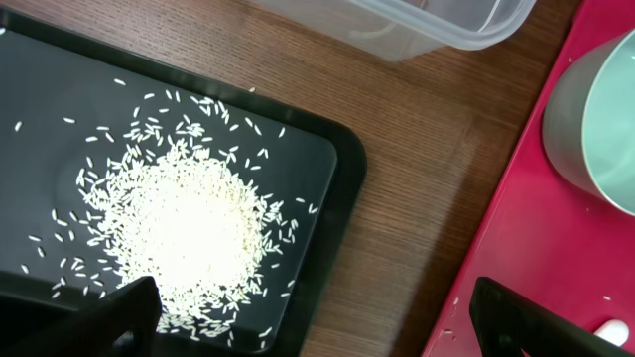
Q1. Could you estimate how far the shallow black tray at column 338, row 162 is from the camera in mm? A rough figure will do. Reply in plain English.
A1. Maybe 215 millimeters.

Q2. Could you estimate how far the red serving tray at column 552, row 248 is from the camera in mm? A rough figure will do. Reply in plain English.
A2. Maybe 243 millimeters.

Q3. Do we move right or left to line up with the red serving tray at column 552, row 248? Reply in plain English.
A3. That's right.

Q4. So if I just push forward from here, do I pass within 38 millimeters of the shallow black tray at column 338, row 162? Reply YES or NO.
A4. YES.

